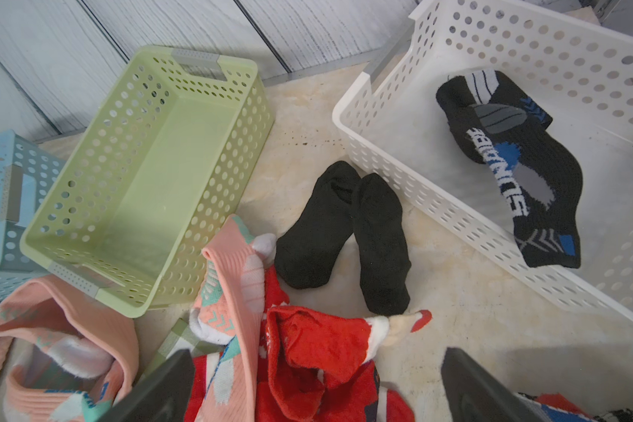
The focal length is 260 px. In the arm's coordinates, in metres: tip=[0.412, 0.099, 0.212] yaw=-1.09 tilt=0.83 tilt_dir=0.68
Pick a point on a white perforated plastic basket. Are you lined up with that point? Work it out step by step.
White perforated plastic basket: at (389, 168)
Going straight down, the gripper lands at: (351, 329)
Offset right in the picture ≈ 0.042 m
Offset up in the picture ≈ 0.138 m
Picture right, in the arm's axes = (cos(yaw), sin(yaw)) = (cos(-1.09), sin(-1.09)) = (0.462, -0.887)
Picture up, in the arm's axes = (-sin(yaw), cos(yaw)) = (0.887, 0.462)
Move = offset right · picture right + offset up · picture up = 0.042 · (0.462, -0.887) + 0.138 · (0.887, 0.462) = (0.142, 0.027) m
New position = tip + move = (0.412, 0.099) + (0.142, 0.027) = (0.554, 0.126) m
Length of the move = √(0.142² + 0.027²) = 0.145 m
Lined up (within 0.02 m)? 0.145 ≥ 0.02, so no
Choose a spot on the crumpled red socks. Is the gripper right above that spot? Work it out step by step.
Crumpled red socks: at (316, 345)
Going straight down, the gripper lands at: (351, 329)
Offset right in the picture ≈ -0.030 m
Offset up in the picture ≈ -0.012 m
Picture right, in the arm's axes = (cos(yaw), sin(yaw)) = (cos(-1.09), sin(-1.09)) = (0.462, -0.887)
Picture up, in the arm's axes = (-sin(yaw), cos(yaw)) = (0.887, 0.462)
Move = offset right · picture right + offset up · picture up = -0.030 · (0.462, -0.887) + (-0.012) · (0.887, 0.462) = (-0.025, 0.021) m
New position = tip + move = (0.412, 0.099) + (-0.025, 0.021) = (0.387, 0.120) m
Length of the move = √((-0.025)² + 0.021²) = 0.033 m
Lined up (within 0.02 m)? 0.033 ≥ 0.02, so no
